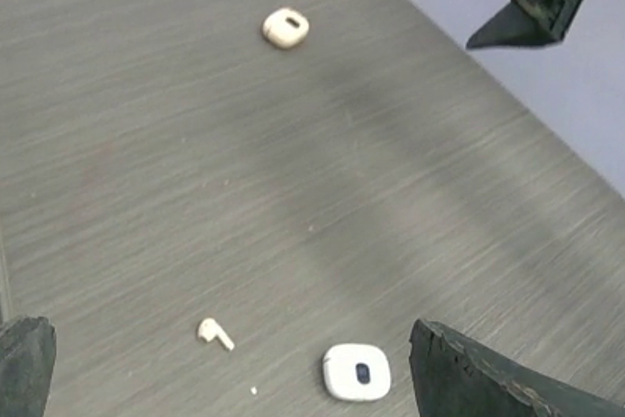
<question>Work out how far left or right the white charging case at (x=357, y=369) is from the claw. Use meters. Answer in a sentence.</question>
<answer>To line the gripper up with the white charging case at (x=357, y=369), it needs to move 0.092 m right.</answer>
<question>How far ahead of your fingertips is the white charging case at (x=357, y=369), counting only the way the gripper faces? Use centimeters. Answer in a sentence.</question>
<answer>Measured along the approach axis, the fingertips are short of the white charging case at (x=357, y=369) by 16.0 cm.</answer>
